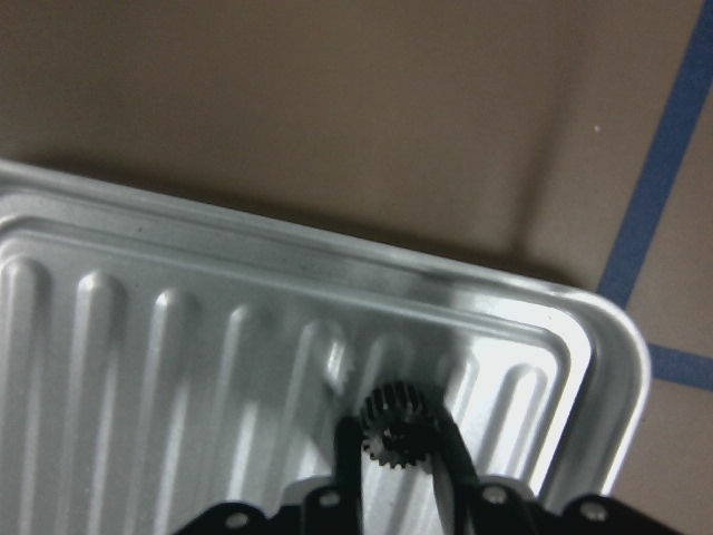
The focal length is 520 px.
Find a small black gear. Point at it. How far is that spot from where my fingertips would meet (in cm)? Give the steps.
Where the fingertips would meet: pixel (396, 454), depth ≈ 16.0 cm
Small black gear: pixel (397, 417), depth ≈ 14.0 cm
Ahead = object depth - fingertip depth = 14.0 - 16.0 = -2.0 cm
Right of the fingertips ≈ -0.1 cm
Down from the fingertips ≈ -1.7 cm
Straight-line distance = √(ahead² + right² + down²) = √((-2.0)² + (-0.1)² + (-1.7)²) = 2.6 cm
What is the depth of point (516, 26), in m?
0.132
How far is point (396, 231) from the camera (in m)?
0.143
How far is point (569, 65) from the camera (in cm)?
13.5
